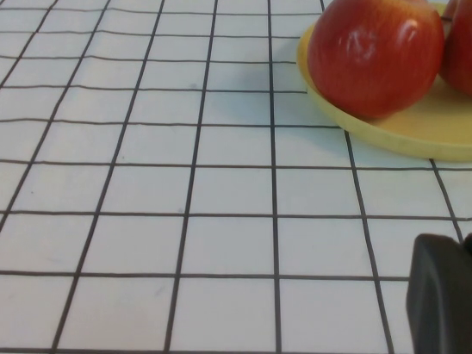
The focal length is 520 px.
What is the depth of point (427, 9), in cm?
30.5
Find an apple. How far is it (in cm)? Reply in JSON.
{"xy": [375, 46], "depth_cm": 29.4}
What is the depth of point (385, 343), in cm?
23.0
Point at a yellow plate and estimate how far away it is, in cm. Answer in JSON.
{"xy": [449, 126], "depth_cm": 34.0}
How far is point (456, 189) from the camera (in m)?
0.301
